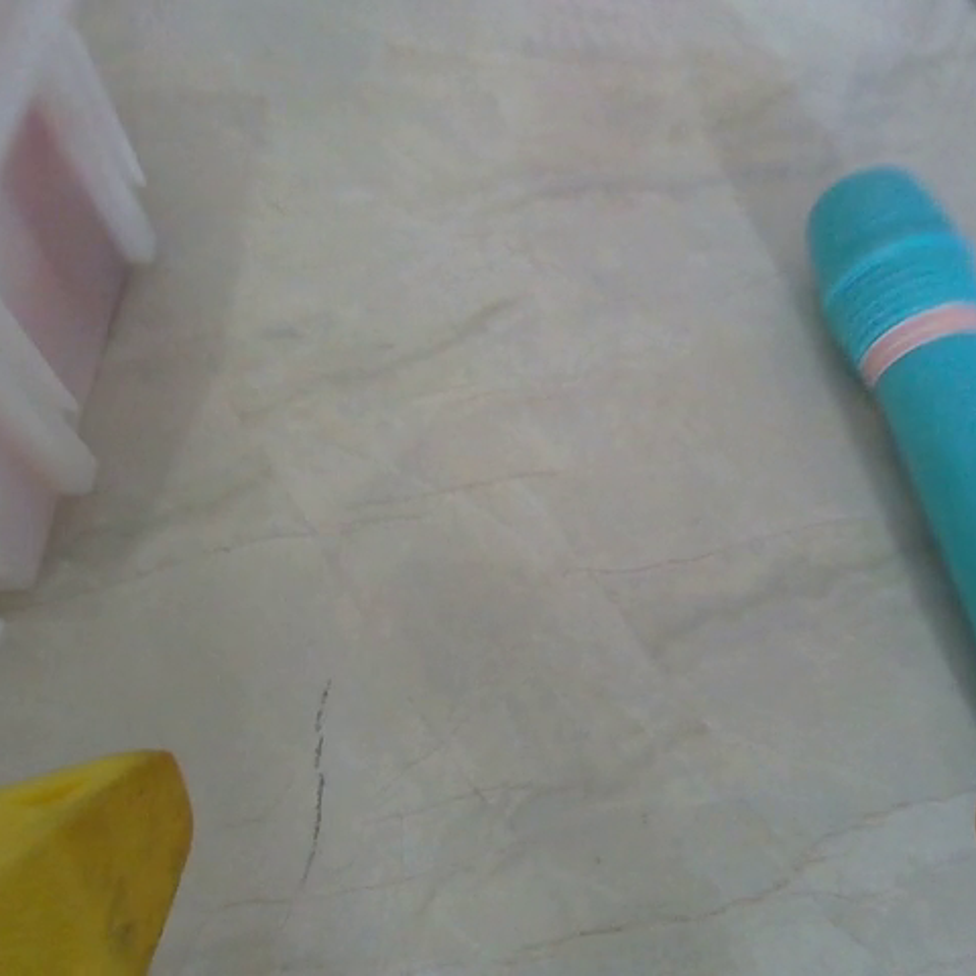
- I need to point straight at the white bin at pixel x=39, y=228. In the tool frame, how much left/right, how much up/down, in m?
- 0.142 m left / 0.042 m up
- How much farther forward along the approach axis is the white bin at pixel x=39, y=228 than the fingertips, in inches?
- roughly 5.9 in
